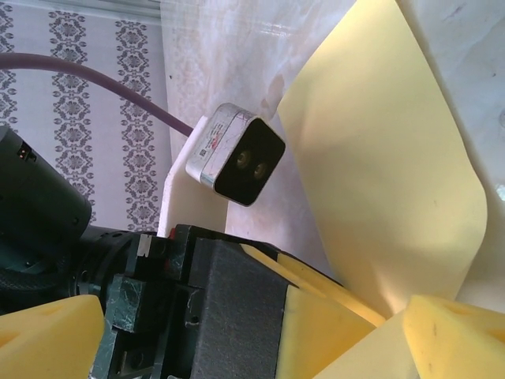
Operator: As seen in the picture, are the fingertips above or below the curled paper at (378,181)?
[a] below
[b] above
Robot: [a] below
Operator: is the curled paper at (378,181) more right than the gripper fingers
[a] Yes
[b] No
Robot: [a] Yes
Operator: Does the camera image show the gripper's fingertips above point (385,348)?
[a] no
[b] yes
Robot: [b] yes
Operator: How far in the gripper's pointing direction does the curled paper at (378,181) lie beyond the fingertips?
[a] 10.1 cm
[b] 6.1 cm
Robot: [b] 6.1 cm
